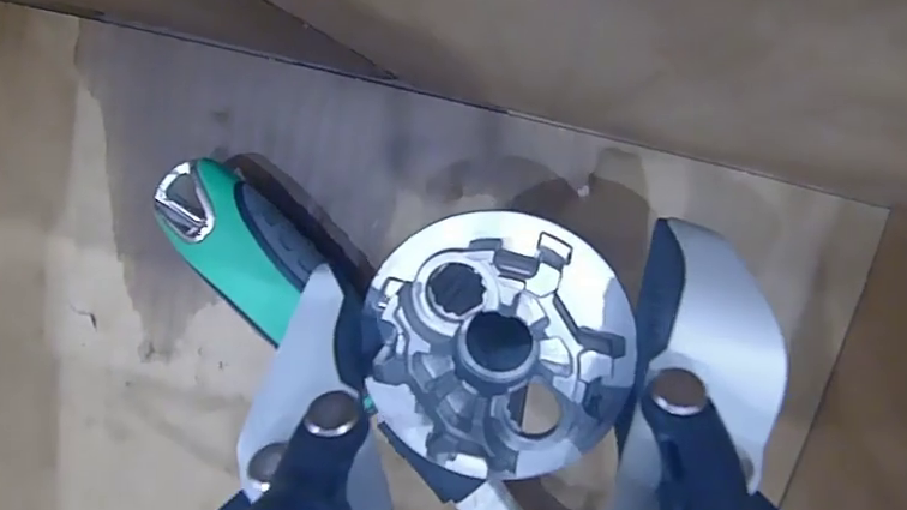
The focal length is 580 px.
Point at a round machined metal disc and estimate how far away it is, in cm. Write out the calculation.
Location: (499, 330)
Edges: (500, 211), (500, 477)
Size in pixels = 477 - 211 = 266 px
Actual size ≈ 5.0 cm
Distance from the camera = focal length · actual size / size in pixels = 580 · 5.0 / 266 = 10.9 cm
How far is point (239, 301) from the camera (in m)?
0.15
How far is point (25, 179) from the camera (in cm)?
17.5
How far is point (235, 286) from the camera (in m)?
0.15
